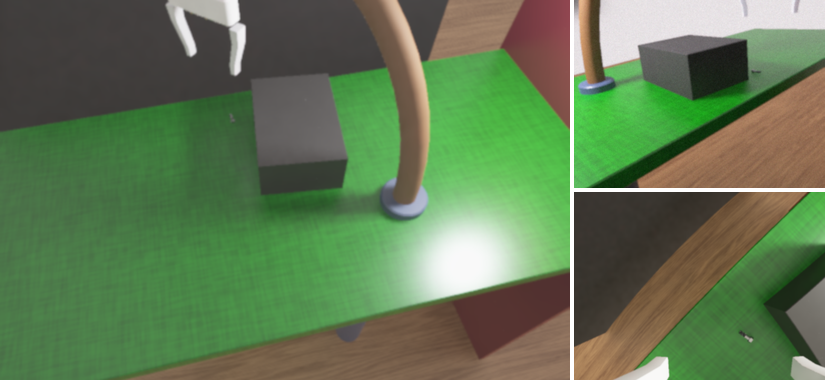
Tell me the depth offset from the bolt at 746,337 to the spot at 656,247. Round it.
62 cm
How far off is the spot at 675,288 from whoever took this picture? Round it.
121 cm
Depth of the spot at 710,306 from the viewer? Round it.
29 cm
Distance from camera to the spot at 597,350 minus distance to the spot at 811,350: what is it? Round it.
106 cm
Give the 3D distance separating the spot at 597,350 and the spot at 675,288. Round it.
73 cm
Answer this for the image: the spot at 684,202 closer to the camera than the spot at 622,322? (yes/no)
yes
